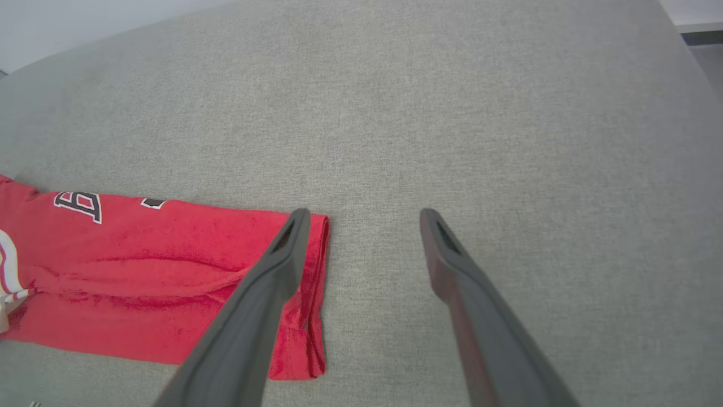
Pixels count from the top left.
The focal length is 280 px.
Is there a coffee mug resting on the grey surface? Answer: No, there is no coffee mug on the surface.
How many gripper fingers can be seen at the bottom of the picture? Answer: Two gripper fingers
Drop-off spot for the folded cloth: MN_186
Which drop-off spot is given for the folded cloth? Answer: The folded cloth's drop-off spot is MN_186.
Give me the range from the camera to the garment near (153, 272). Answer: The garment near (153, 272) sits about 23.1 centimeters away.
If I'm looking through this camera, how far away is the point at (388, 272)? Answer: Maybe 20.5 centimeters.
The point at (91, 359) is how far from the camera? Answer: Around 23.8 centimeters.
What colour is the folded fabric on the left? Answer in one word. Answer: Red
